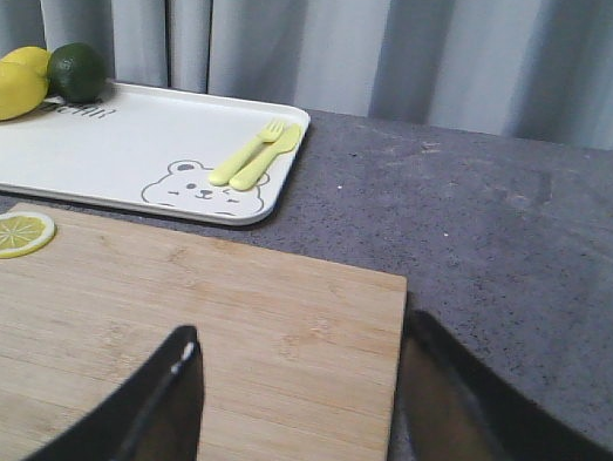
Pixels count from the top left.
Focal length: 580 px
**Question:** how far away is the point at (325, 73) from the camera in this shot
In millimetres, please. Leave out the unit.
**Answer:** 761

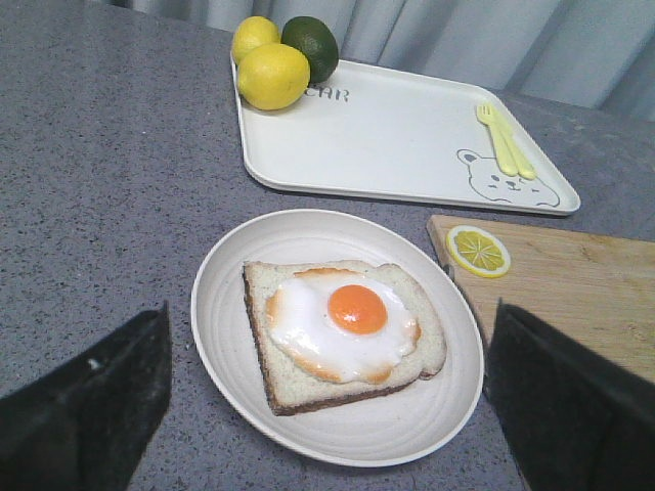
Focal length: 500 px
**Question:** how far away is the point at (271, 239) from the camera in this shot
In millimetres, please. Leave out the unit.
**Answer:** 385

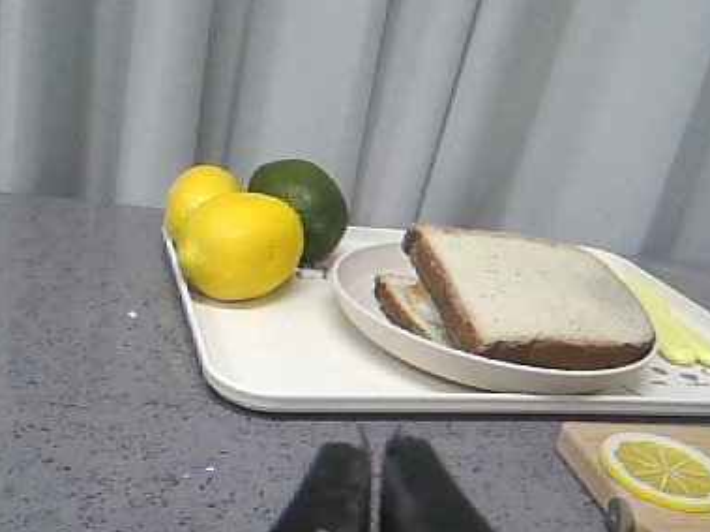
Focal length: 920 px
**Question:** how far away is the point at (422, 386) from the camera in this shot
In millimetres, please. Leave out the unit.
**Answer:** 495

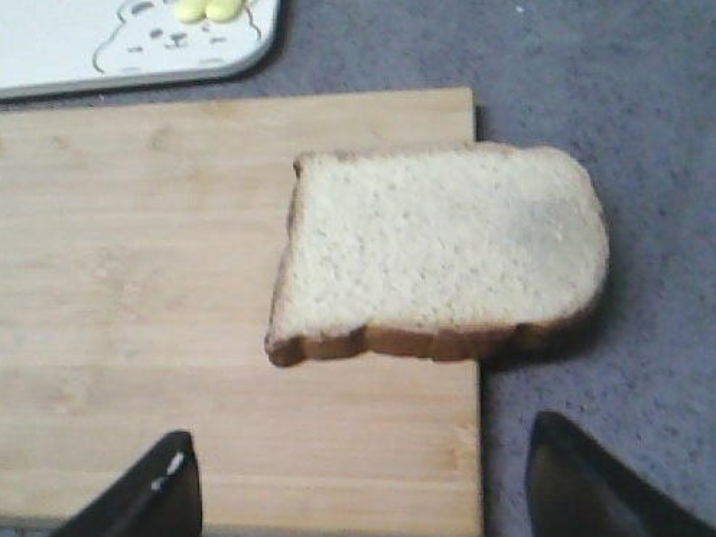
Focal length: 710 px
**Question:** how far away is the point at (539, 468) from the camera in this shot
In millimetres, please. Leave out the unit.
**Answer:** 106

